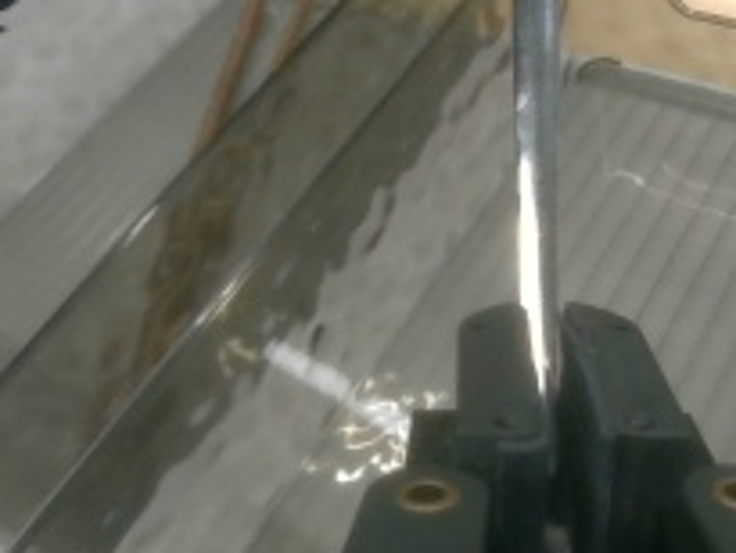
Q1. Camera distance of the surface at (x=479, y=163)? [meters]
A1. I'd say 0.266 m.

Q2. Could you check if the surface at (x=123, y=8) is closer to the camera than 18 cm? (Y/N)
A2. N

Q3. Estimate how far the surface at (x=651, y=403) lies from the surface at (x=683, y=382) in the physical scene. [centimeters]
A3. Close to 15.5 cm.

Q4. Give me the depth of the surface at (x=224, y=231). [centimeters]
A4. Close to 23.1 cm.

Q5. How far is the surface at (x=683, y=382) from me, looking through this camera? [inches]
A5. 8.6 in, roughly.

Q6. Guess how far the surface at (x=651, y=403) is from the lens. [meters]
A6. 0.077 m or so.

